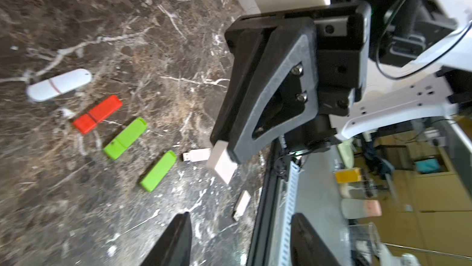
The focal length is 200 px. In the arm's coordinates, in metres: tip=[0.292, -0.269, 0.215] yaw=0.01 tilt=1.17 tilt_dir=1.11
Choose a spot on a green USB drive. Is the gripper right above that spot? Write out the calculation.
Green USB drive: at (135, 129)
Where the gripper would land: (100, 226)
Offset right in the picture ≈ 0.009 m
Offset up in the picture ≈ 0.105 m
Picture right, in the arm's axes = (cos(yaw), sin(yaw)) = (cos(0.01), sin(0.01)) = (1.000, 0.010)
Picture up, in the arm's axes = (-sin(yaw), cos(yaw)) = (-0.010, 1.000)
Move = offset right * picture right + offset up * picture up = 0.009 * (1.000, 0.010) + 0.105 * (-0.010, 1.000) = (0.008, 0.105) m
New position = tip + move = (0.292, -0.269) + (0.008, 0.105) = (0.300, -0.164) m
Distance to move = sqrt(0.008^2 + 0.105^2) = 0.105 m
Lined up (within 0.02 m)? 0.105 >= 0.02, so no
